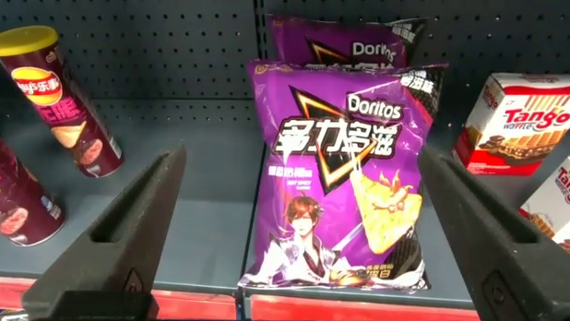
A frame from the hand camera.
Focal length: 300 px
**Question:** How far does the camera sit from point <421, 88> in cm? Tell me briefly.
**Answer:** Looking through the camera, point <421, 88> is about 30.2 centimeters away.

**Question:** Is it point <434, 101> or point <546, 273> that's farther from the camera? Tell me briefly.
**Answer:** Of the two, point <434, 101> and point <546, 273>, the farther is point <434, 101>.

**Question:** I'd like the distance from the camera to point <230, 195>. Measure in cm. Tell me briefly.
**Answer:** Relative to the camera, point <230, 195> sits at a depth of 44.1 centimeters.

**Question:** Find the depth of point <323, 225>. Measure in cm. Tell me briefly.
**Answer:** Point <323, 225> is at a depth of 29.3 centimeters.

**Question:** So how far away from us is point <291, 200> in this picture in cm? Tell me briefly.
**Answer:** From where the picture was taken, point <291, 200> is about 29.3 centimeters away.

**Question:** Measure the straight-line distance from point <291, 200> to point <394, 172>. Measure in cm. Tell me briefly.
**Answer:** Taking depth into account, point <291, 200> and point <394, 172> are 10.4 centimeters apart.

